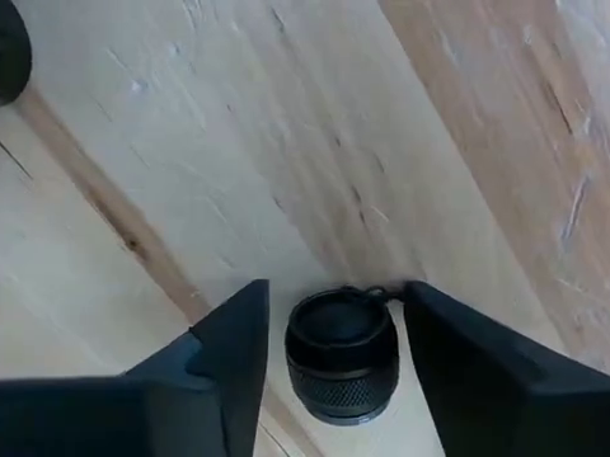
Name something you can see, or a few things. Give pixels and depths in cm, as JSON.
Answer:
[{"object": "black ribbed cap", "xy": [339, 358], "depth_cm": 10.5}]

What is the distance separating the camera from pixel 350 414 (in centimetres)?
10.8

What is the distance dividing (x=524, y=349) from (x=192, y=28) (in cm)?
10.2

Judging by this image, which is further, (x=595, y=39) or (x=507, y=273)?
(x=507, y=273)

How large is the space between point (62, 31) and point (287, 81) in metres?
0.062

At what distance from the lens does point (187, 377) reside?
5.9cm

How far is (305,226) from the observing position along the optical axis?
0.389ft

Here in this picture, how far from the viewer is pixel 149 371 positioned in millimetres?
60

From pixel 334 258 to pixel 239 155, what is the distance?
0.132 ft

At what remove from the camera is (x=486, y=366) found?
6.5cm

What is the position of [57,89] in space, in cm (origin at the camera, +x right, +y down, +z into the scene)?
(-6.9, -3.9, 11.4)

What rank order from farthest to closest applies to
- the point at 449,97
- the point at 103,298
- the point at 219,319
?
the point at 103,298
the point at 449,97
the point at 219,319

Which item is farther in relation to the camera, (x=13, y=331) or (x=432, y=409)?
(x=13, y=331)

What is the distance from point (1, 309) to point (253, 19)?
0.136 metres

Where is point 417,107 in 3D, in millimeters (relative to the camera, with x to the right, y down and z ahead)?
(29, -31, 103)

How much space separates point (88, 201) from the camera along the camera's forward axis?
0.125 m

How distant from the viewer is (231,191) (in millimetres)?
117

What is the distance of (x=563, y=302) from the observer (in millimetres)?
115
